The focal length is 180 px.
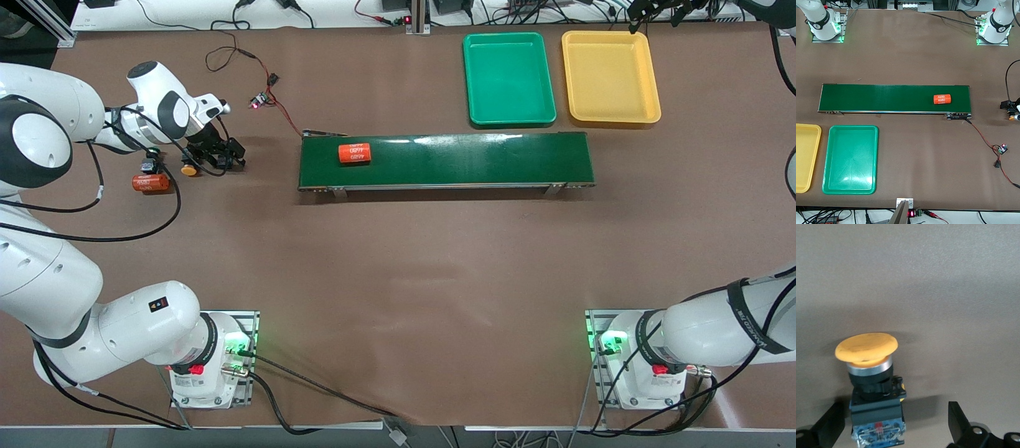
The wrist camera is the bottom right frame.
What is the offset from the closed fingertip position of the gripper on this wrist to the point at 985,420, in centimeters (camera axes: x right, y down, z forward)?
(8.5, 1.8, 0.9)

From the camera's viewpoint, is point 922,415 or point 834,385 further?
point 922,415

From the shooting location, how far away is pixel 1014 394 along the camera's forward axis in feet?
0.564

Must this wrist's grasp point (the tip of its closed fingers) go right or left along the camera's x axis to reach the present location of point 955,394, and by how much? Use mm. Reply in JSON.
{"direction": "right", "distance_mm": 52}

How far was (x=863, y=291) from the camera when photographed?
0.407 feet

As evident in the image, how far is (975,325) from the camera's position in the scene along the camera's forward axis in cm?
14.6

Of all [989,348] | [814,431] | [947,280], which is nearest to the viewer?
[814,431]

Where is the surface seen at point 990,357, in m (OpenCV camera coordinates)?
(0.072, 0.019, 0.156)

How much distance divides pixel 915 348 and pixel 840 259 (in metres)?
0.081

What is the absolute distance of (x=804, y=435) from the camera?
103mm

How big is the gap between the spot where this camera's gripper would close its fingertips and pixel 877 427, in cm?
4.5

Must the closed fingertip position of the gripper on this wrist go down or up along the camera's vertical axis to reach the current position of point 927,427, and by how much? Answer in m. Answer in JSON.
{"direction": "down", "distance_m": 0.019}

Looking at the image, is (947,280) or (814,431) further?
(947,280)

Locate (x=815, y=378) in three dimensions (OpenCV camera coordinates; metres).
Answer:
(-0.068, 0.031, 0.133)

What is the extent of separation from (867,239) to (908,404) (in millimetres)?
128

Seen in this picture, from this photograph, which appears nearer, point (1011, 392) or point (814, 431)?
point (814, 431)

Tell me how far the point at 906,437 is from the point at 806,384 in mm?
97

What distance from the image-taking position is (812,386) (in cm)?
13.4

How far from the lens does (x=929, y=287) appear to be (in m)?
0.131

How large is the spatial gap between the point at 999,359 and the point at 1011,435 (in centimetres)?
7.3

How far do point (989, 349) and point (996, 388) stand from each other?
41 mm

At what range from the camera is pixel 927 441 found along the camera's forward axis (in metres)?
0.166

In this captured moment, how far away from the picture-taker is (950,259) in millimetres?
129

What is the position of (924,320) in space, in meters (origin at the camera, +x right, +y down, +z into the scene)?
(0.013, -0.012, 0.137)

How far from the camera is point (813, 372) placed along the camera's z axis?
131mm

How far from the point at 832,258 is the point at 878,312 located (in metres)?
0.045

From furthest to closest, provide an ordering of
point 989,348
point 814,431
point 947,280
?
1. point 989,348
2. point 947,280
3. point 814,431
